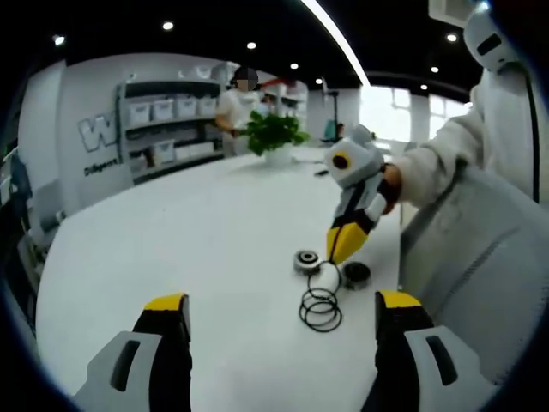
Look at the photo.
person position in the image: x=241, y=98
